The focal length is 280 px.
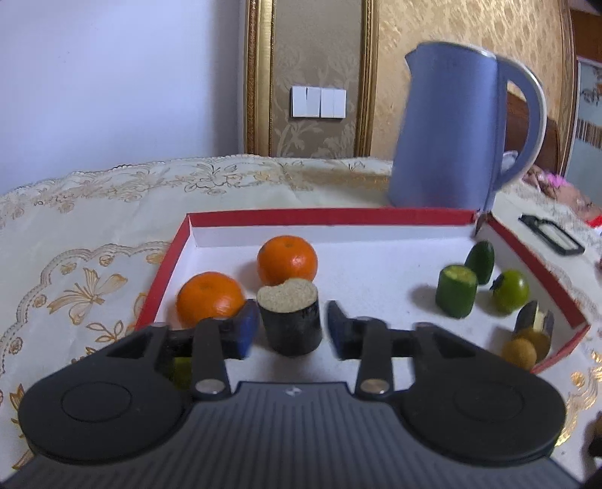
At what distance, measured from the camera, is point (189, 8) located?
557mm

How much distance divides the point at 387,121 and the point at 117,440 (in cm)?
106.6

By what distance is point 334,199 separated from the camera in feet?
1.199

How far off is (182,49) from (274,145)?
40.8 centimetres

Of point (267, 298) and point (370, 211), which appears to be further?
point (370, 211)

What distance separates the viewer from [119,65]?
0.569 metres

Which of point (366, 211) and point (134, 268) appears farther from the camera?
point (366, 211)

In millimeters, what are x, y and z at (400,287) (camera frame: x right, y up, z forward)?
(87, -41, 214)

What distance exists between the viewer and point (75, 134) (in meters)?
0.604

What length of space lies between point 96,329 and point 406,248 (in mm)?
279

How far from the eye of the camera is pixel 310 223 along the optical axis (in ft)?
0.843

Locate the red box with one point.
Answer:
(331, 217)

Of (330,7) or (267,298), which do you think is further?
(330,7)

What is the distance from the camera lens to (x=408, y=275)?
227mm

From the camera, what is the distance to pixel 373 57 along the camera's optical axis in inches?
28.44

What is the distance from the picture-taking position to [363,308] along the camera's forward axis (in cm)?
19.5

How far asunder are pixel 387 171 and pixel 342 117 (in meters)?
0.391

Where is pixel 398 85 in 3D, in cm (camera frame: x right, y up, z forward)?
(38.4, 55.6, 86.2)
